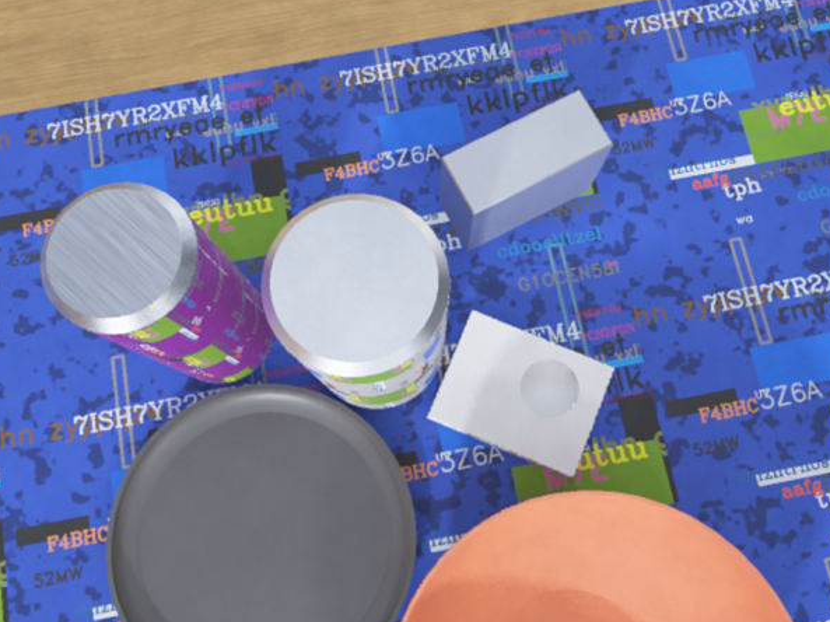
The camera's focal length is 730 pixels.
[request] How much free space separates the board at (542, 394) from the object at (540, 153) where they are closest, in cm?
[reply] 3.3
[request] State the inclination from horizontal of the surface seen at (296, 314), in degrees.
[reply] 0
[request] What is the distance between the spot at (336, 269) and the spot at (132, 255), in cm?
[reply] 6.7
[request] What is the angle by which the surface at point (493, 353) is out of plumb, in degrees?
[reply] 90
